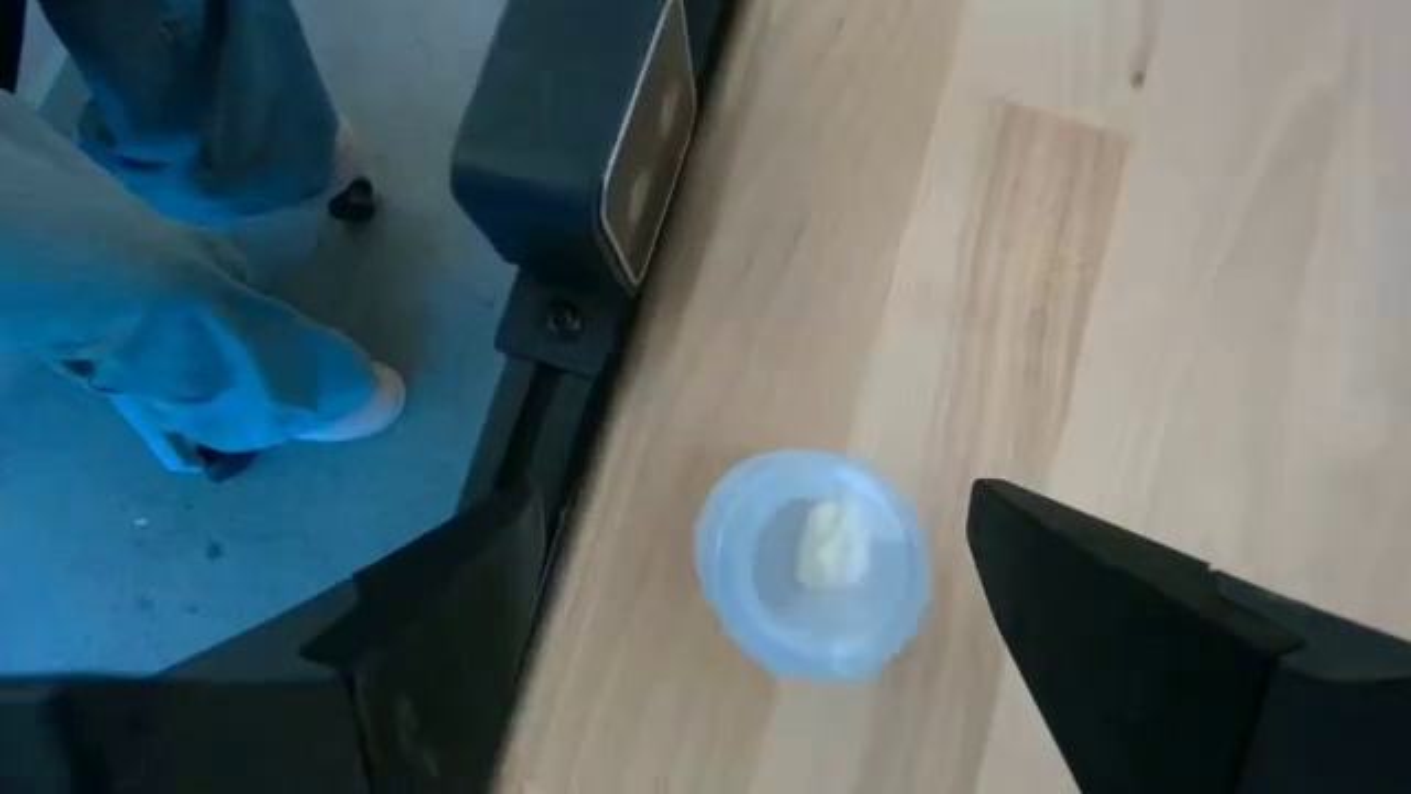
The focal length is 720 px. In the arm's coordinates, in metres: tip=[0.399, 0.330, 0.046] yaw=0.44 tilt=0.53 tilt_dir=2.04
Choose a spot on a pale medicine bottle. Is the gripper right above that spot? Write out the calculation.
Pale medicine bottle: at (814, 561)
Going straight down, the gripper lands at: (771, 517)
Error right in the picture ≈ 0.005 m
Error up in the picture ≈ -0.006 m
Picture right, in the arm's axes = (cos(yaw), sin(yaw)) = (cos(0.44), sin(0.44)) = (0.905, 0.426)
Picture up, in the arm's axes = (-sin(yaw), cos(yaw)) = (-0.426, 0.905)
Move = error right × picture right + error up × picture up = 0.005 × (0.905, 0.426) + (-0.006) × (-0.426, 0.905) = (0.007, -0.003) m
Goal = tip + move = (0.399, 0.330) + (0.007, -0.003) = (0.406, 0.327) m
Distance to move = √(0.007² + (-0.003)²) = 0.008 m
Lined up (within 0.02 m)? 0.008 < 0.02, so yes
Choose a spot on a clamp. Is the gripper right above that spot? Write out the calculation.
Clamp: at (596, 133)
Going straight down, the gripper lands at: (771, 517)
Error right in the picture ≈ -0.026 m
Error up in the picture ≈ 0.058 m
Picture right, in the arm's axes = (cos(yaw), sin(yaw)) = (cos(0.44), sin(0.44)) = (0.905, 0.426)
Picture up, in the arm's axes = (-sin(yaw), cos(yaw)) = (-0.426, 0.905)
Move = error right × picture right + error up × picture up = -0.026 × (0.905, 0.426) + 0.058 × (-0.426, 0.905) = (-0.048, 0.041) m
Goal = tip + move = (0.399, 0.330) + (-0.048, 0.041) = (0.351, 0.371) m
Distance to move = √((-0.048)² + 0.041²) = 0.063 m
Lined up (within 0.02 m)? 0.063 ≥ 0.02, so no
